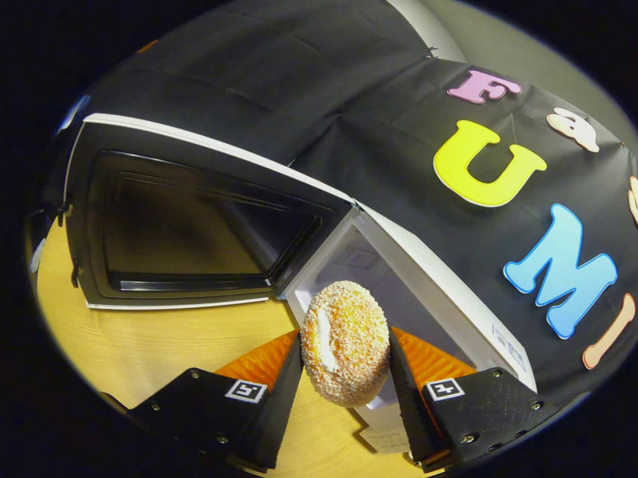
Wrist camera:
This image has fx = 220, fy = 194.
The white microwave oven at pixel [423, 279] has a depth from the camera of 19.8 cm.
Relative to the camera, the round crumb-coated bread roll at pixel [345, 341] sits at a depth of 10.9 cm.
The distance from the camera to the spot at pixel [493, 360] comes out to 11.3 cm.
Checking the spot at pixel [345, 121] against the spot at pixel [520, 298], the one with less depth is the spot at pixel [520, 298].
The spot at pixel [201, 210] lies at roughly 16.2 cm from the camera.
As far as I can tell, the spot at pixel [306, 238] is 28.8 cm from the camera.
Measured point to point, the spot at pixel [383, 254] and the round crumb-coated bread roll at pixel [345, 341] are 15.3 cm apart.
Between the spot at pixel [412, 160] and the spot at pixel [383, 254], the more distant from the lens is the spot at pixel [412, 160].
